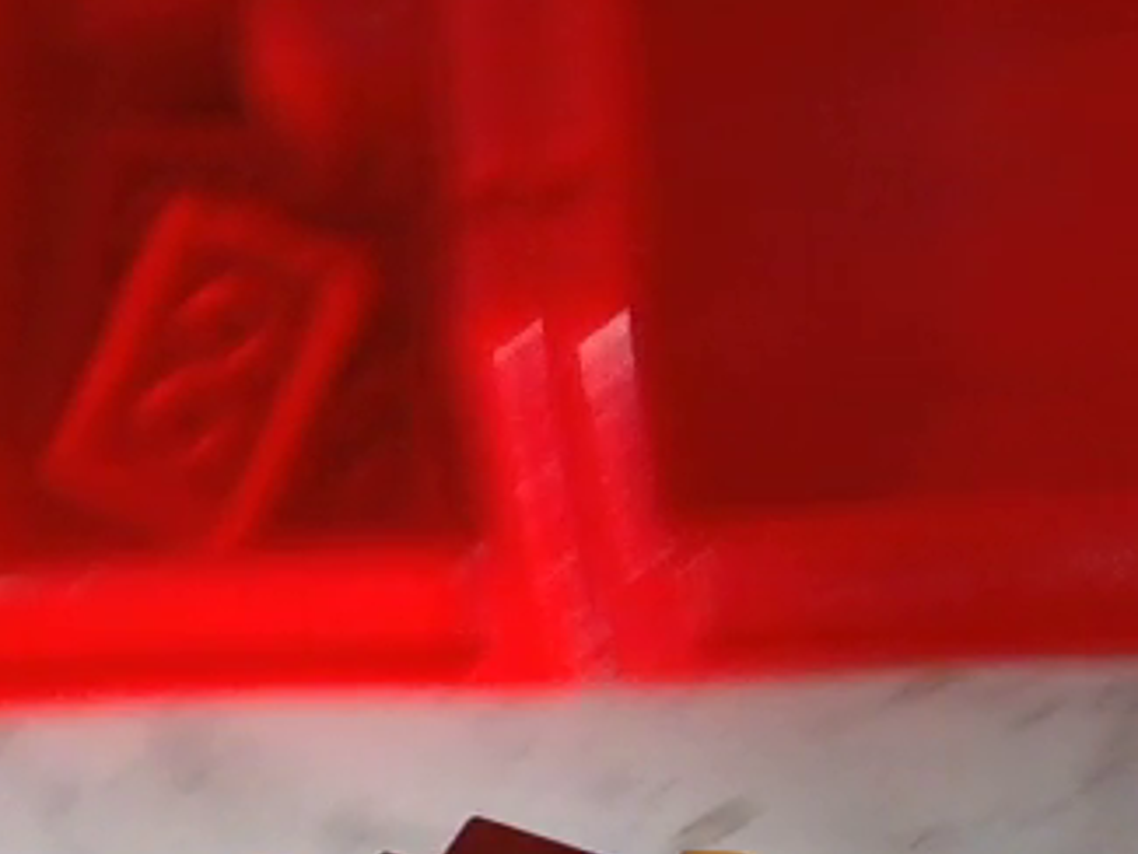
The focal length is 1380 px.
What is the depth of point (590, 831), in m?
0.224
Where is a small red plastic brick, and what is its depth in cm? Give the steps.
Position in the image: (239, 313)
Edge pixels: (140, 528), (283, 220)
Size in the image = sqrt((283 - 140)^2 + (528 - 220)^2) = 340 px
Physical size ≈ 5.2 cm
Depth = focal length * physical size / size in the image = 1380 * 5.2 / 340 = 21.1 cm
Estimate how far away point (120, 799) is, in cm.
24.3
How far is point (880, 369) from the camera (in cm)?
23.3
